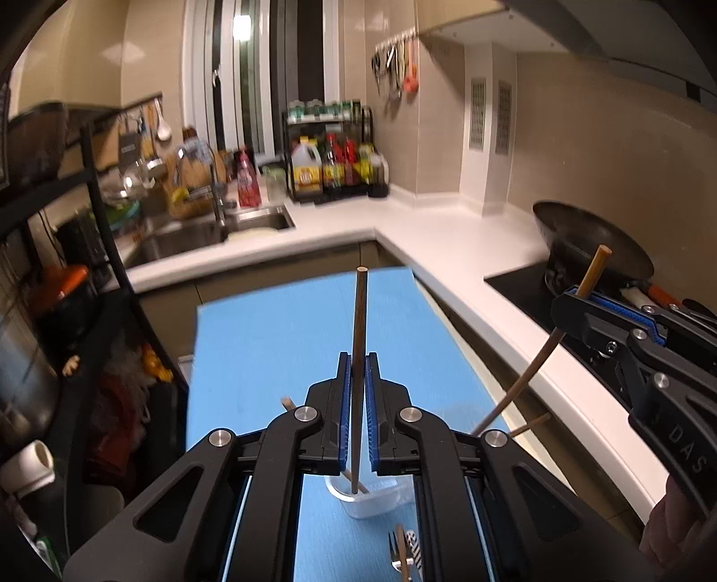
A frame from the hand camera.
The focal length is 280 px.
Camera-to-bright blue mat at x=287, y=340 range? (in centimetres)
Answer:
51.6 cm
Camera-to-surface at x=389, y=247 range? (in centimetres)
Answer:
79.9 cm
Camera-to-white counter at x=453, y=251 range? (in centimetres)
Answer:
71.3 cm
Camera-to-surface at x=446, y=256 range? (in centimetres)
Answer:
69.2 cm
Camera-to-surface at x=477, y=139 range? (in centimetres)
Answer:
85.7 cm
